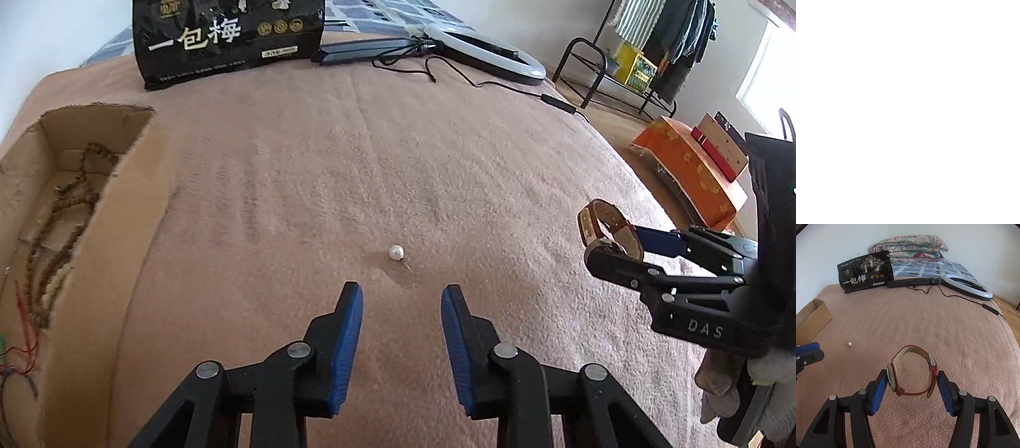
Distance from camera to the pearl at (849, 344): does it exceed 0.083 metres?
yes
how far the pearl at (849, 344) from the red-strapped wristwatch at (933, 367)
Measure in m.
0.173 metres
Could you figure out which of the red-strapped wristwatch at (933, 367) and the surface at (951, 305) is farther away?
the surface at (951, 305)
Give me the range from the camera to the surface at (834, 293). Measure in m.
0.423 metres
